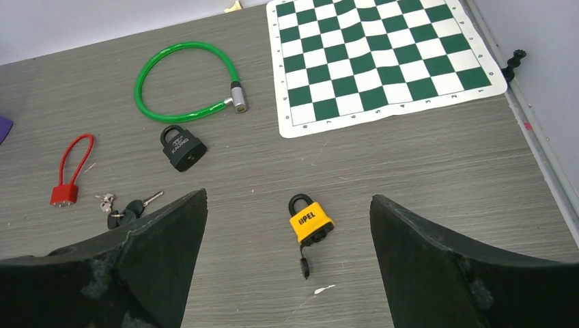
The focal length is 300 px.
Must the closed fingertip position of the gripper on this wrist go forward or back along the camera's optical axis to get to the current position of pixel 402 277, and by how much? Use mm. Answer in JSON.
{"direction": "back", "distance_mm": 45}

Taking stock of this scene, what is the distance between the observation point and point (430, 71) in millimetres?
453

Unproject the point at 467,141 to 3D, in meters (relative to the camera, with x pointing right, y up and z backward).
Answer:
(0.239, 0.031, -0.398)

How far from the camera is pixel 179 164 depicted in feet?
1.481

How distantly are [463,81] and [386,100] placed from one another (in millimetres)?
115

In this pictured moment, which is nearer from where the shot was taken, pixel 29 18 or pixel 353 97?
pixel 353 97

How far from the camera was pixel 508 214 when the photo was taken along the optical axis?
1.147 ft

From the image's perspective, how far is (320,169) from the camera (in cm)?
42.4

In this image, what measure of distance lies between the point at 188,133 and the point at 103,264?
0.426 m

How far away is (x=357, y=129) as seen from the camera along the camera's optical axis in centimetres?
43.9

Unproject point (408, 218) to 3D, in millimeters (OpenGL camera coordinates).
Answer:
(42, -19, -106)

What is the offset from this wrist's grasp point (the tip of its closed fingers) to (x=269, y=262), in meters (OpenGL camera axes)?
(-0.025, -0.109, -0.234)

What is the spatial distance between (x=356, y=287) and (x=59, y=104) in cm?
66.7

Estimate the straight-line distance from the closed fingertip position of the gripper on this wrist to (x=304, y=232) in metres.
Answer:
0.223

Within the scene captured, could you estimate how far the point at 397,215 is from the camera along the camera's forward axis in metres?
0.110

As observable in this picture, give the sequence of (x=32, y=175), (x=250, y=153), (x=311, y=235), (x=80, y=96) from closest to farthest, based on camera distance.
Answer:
(x=311, y=235) → (x=250, y=153) → (x=32, y=175) → (x=80, y=96)

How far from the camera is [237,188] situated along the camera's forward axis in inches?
17.25

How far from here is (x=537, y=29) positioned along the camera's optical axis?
1.293 feet

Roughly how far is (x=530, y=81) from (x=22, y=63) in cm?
102.4

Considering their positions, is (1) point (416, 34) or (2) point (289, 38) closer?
(1) point (416, 34)

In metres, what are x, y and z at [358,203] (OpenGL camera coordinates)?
(0.089, -0.051, -0.393)

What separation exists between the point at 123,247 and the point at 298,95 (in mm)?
434

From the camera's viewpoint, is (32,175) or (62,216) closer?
(62,216)

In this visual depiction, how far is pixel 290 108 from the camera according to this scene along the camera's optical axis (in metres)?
0.479

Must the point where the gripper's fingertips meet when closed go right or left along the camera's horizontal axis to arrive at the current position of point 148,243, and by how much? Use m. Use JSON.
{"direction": "left", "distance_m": 0.041}

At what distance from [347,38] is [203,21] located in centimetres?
31.5

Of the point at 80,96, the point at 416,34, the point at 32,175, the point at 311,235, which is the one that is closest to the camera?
the point at 311,235
